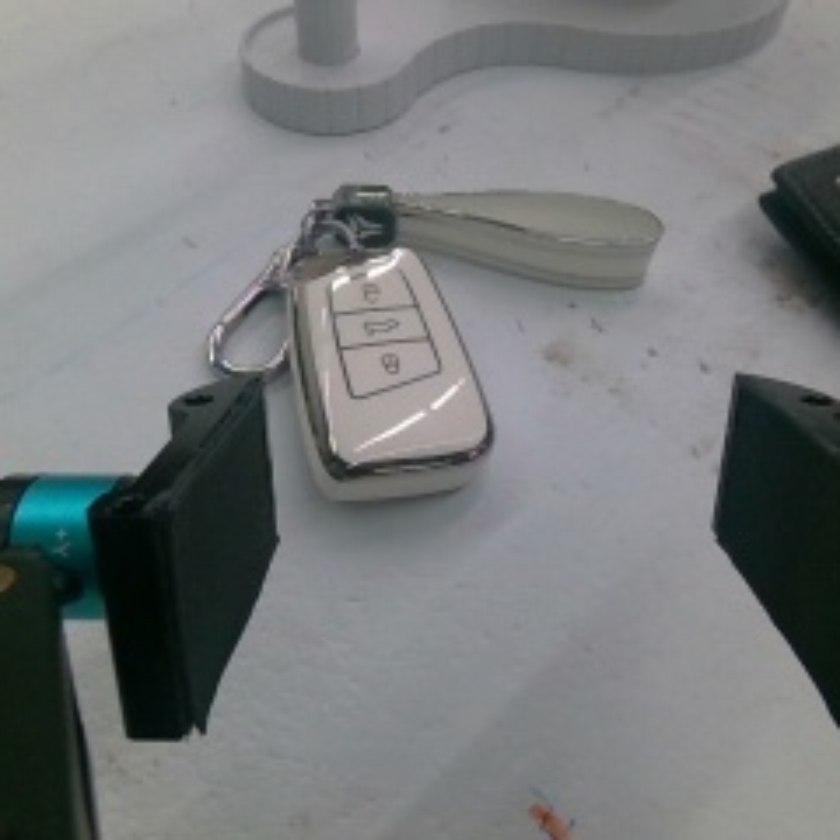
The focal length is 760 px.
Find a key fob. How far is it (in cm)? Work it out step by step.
Position in the image: (390, 407)
Opposite edges: (295, 389), (467, 357)
Span in the image = √((467 - 295)² + (389 - 357)²) = 175 px
True span ≈ 4.0 cm
Distance from the camera = focal length × true span / span in the image = 760 × 4.0 / 175 = 17.4 cm
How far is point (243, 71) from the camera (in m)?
0.25
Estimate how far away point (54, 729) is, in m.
0.05
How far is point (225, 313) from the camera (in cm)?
20.1
